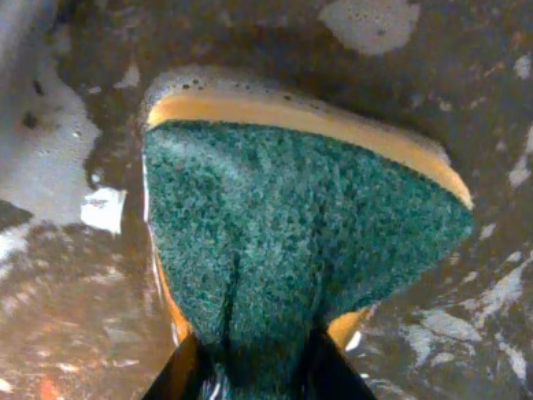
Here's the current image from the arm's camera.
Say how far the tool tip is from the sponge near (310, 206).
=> 4 centimeters.
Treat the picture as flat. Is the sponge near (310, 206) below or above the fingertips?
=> Above.
